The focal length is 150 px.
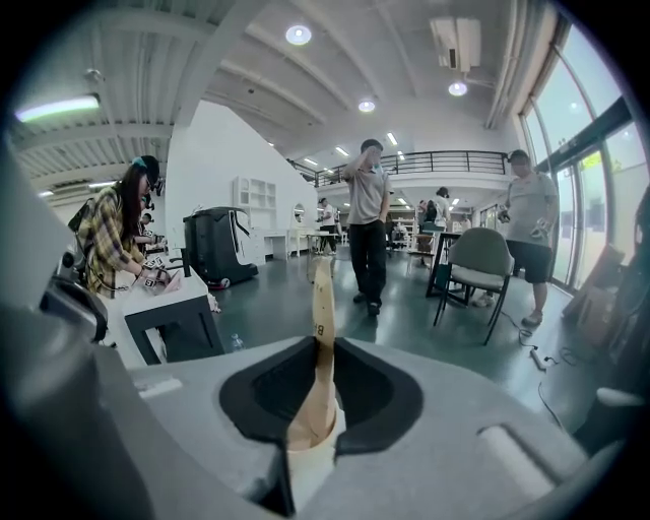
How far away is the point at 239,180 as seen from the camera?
8.756ft

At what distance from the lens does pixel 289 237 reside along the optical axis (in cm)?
408.9

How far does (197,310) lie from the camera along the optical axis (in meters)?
0.57

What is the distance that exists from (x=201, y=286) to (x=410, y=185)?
610.7cm

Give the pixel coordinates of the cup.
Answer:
(310, 475)

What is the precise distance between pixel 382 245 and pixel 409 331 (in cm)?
73.8

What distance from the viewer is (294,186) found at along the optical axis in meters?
4.22

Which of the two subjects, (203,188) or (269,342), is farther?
(203,188)

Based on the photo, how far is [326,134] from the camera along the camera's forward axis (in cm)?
585.9

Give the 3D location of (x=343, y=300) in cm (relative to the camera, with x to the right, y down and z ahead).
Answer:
(18.7, 41.4, 165.5)

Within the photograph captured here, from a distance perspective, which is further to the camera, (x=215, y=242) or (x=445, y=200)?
(x=445, y=200)

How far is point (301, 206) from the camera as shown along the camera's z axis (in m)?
4.59

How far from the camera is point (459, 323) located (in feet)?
3.43

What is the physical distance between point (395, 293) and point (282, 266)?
2.17 meters

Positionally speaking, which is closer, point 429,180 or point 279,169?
point 279,169

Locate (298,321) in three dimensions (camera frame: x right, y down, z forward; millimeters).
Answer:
(-240, 495, 1229)

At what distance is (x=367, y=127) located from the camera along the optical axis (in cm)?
515.1

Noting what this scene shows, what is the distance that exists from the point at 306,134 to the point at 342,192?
12.252 ft

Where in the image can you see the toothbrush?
(321, 335)
